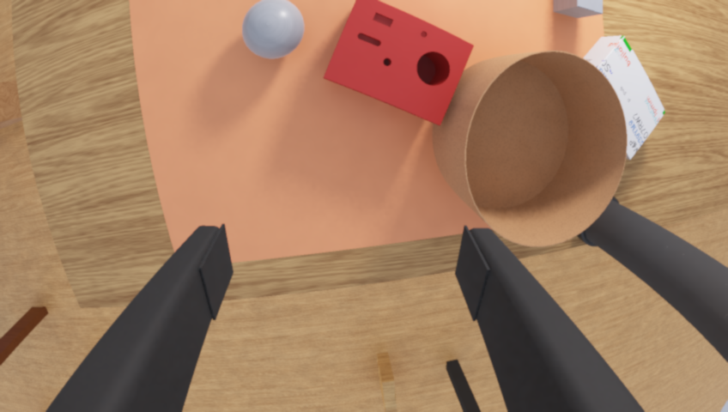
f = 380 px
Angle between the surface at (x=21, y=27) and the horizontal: 0°
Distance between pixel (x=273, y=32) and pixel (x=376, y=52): 109 millimeters
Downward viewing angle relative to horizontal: 71°
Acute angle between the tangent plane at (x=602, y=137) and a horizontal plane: 89°
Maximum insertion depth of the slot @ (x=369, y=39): 7 millimeters
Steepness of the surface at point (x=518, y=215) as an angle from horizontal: 88°
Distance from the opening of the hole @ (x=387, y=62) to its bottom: 14 millimeters
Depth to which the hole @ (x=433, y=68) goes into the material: 58 millimeters
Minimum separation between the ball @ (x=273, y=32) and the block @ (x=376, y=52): 40 millimeters
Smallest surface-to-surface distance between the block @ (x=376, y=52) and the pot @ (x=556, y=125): 6 millimeters
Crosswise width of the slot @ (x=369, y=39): 7 millimeters
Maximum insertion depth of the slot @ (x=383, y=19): 4 millimeters
